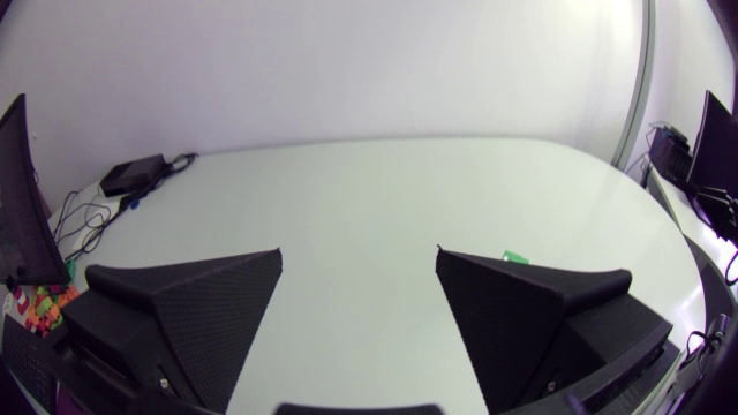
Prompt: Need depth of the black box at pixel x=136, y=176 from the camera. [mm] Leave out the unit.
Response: 554

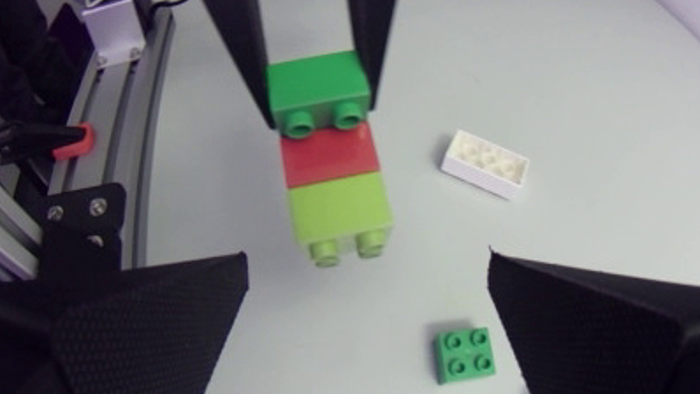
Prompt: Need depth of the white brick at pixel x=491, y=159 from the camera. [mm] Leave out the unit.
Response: 298

